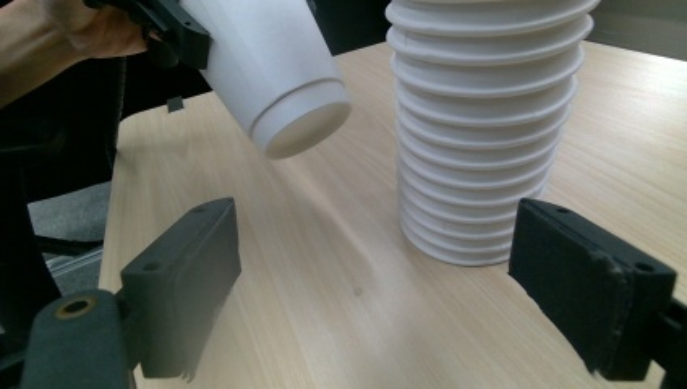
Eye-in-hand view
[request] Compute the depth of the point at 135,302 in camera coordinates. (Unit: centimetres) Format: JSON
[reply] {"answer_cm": 6.4}
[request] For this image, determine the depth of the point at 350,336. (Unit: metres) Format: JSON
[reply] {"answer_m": 0.184}
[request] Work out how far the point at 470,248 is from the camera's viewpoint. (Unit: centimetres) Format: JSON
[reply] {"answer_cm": 20.1}
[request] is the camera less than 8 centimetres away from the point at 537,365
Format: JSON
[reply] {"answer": false}
